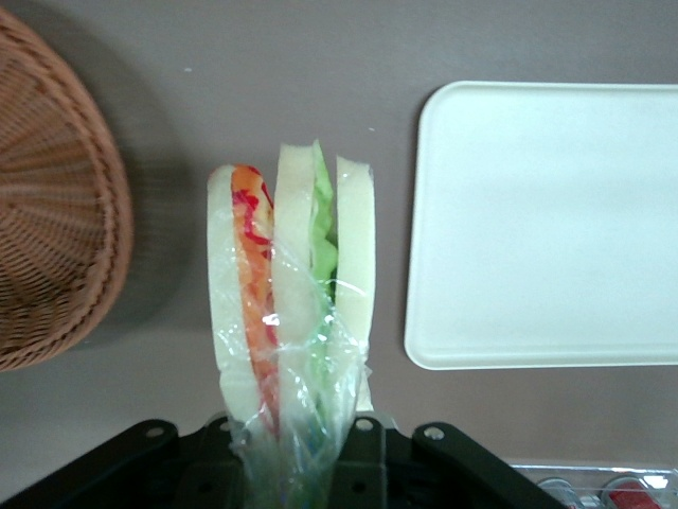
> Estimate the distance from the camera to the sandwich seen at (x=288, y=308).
Around 0.123 m.
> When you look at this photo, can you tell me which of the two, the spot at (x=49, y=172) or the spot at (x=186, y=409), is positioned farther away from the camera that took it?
The spot at (x=186, y=409).
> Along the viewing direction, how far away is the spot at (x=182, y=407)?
Around 0.425 m.
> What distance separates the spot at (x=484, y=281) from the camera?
Around 0.389 m.
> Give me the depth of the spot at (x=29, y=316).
Around 0.357 m.
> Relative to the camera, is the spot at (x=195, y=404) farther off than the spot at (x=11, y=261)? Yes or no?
Yes.
